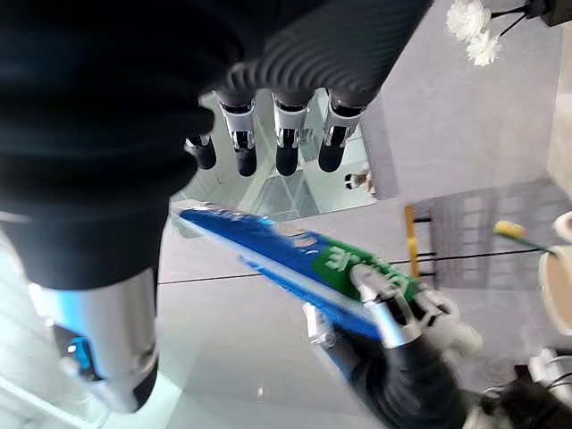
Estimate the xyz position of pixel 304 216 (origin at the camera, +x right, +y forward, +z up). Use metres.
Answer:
(0.090, 0.782, 0.033)

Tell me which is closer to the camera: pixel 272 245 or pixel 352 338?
pixel 272 245

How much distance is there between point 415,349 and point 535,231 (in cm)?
59.6

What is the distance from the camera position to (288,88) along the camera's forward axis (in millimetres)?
103

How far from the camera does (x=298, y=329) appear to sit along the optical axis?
1.063 meters

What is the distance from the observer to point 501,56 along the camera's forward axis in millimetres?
444

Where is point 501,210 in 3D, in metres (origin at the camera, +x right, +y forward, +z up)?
(0.488, 0.599, 0.039)

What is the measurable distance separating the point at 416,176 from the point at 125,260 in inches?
25.80

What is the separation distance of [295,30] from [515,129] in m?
0.616

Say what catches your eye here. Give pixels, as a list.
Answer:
- toothbrush (522, 234)
- cup (556, 279)

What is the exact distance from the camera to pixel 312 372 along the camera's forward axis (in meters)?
1.261

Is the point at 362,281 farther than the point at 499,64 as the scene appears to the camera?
No

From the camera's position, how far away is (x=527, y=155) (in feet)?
1.710

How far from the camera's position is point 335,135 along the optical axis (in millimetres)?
161

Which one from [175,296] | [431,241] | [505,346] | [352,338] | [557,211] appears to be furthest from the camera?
[175,296]

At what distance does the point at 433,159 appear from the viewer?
57.9cm

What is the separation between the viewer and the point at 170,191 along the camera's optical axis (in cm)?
7.2
